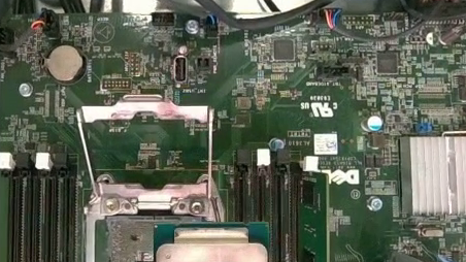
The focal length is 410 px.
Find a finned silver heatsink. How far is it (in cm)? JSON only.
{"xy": [448, 173], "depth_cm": 21.1}
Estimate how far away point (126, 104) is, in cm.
22.7
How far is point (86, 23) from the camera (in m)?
0.234
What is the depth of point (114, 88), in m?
0.231
